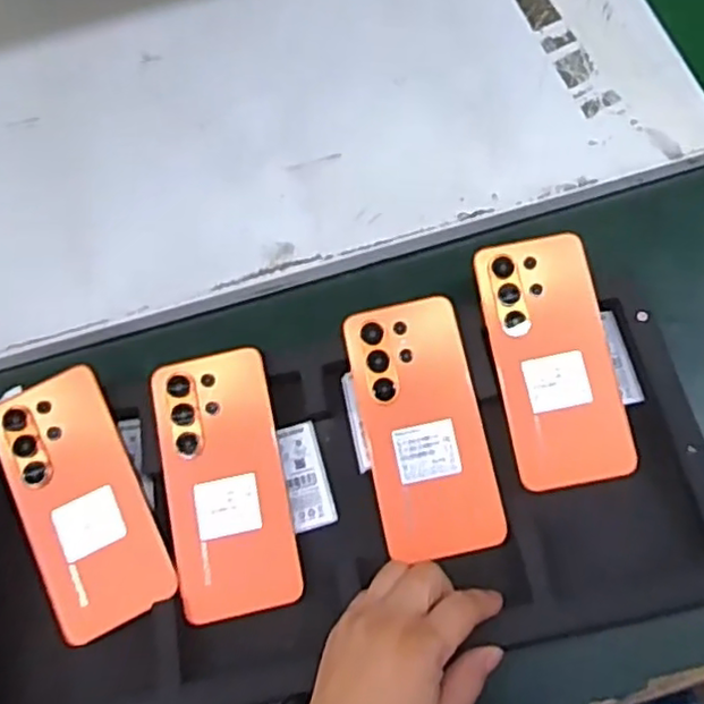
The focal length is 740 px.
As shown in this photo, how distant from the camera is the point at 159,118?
24.54 inches

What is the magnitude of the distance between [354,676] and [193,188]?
383mm

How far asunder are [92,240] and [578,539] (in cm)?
43.2

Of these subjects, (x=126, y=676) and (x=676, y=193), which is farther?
(x=676, y=193)

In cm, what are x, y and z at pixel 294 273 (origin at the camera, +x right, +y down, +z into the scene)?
(-4.3, -5.9, 55.1)

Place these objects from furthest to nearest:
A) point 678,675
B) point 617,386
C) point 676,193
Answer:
point 676,193 > point 617,386 > point 678,675

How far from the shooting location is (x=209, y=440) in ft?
1.617

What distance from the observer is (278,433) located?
50.5cm

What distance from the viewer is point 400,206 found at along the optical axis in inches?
22.24

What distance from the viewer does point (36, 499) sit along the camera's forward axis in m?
0.485

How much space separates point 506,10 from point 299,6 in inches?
7.36

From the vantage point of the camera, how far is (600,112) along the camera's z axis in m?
0.579

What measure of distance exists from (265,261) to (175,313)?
7.7cm

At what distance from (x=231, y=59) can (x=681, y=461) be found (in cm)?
48.5

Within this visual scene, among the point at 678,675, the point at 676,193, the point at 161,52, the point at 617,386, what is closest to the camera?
the point at 678,675

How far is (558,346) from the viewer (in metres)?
0.494

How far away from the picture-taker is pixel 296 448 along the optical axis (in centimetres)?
50.6

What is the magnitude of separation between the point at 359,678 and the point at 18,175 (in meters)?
0.475

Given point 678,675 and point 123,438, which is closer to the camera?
point 678,675

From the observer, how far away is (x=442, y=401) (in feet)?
1.609

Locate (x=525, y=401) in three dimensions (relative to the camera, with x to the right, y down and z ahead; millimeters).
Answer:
(116, 33, 488)

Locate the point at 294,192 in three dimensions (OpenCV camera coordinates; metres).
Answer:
(-0.046, -0.127, 0.581)

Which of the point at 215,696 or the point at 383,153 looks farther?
the point at 383,153
